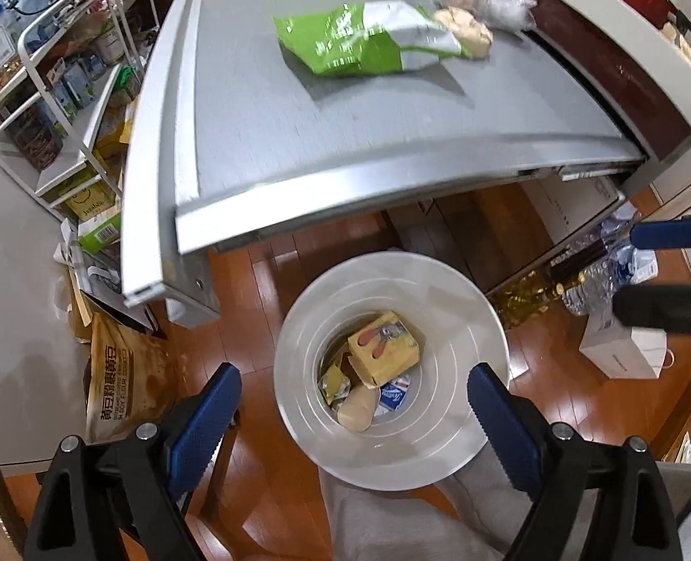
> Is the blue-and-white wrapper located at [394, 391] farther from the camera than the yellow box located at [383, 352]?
yes
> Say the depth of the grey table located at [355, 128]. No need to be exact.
approx. 14 centimeters
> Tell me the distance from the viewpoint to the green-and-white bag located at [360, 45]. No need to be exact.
approx. 13 centimeters
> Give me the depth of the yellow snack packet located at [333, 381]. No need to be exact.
approx. 49 centimeters
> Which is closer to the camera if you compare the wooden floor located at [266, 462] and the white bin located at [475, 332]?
the white bin
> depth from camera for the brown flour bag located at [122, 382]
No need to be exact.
approx. 50 centimeters
